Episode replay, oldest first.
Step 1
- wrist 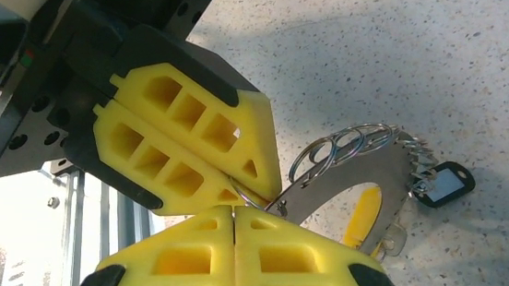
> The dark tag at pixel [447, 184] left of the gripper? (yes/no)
No
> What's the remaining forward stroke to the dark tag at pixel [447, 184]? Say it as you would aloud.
Four inches
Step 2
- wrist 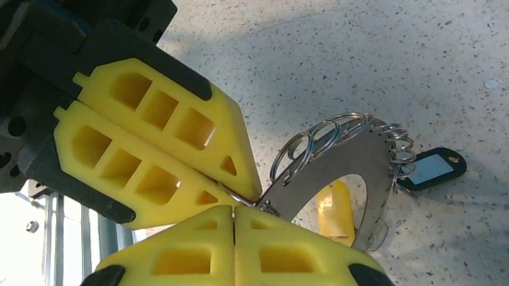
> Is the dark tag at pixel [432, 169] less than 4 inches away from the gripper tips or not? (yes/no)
No
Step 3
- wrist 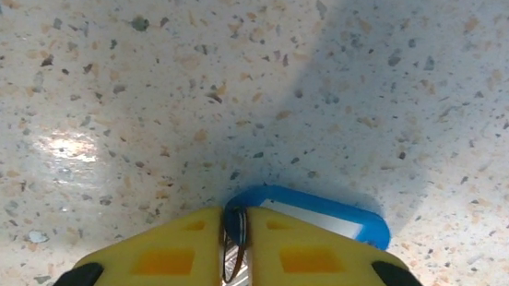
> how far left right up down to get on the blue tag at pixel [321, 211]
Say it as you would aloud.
Right by one inch, up by zero inches
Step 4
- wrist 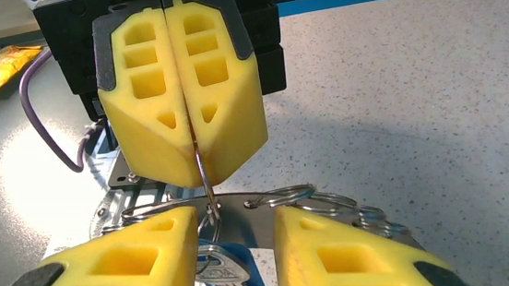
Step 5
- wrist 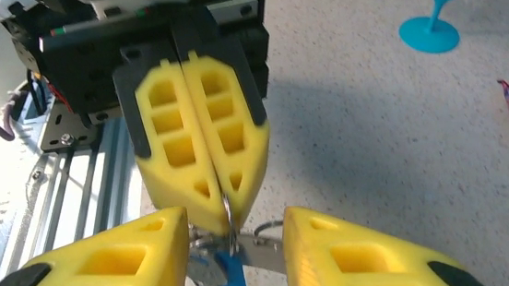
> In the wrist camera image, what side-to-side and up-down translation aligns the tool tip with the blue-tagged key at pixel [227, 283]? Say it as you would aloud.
Left by zero inches, down by two inches
